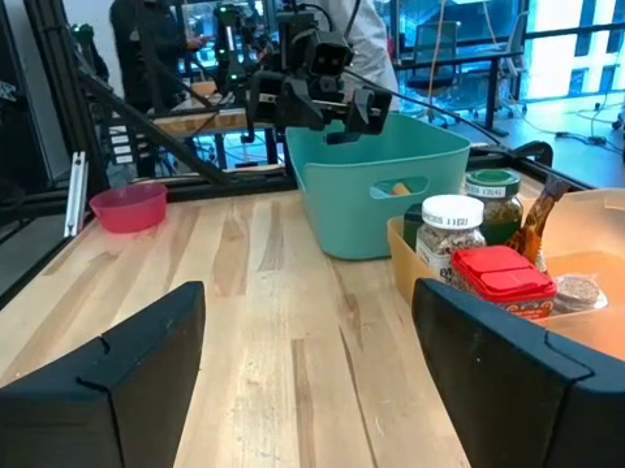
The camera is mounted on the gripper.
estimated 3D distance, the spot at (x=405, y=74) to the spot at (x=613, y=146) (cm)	204.3
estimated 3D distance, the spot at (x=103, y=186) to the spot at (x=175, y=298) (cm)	70.2
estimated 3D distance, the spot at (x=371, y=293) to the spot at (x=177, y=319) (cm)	36.1
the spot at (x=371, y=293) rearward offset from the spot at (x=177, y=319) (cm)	34.8
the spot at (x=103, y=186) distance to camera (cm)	70.3
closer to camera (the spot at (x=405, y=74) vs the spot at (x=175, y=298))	spot at (x=175, y=298)
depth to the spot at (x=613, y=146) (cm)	376.1
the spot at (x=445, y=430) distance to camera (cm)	27.8
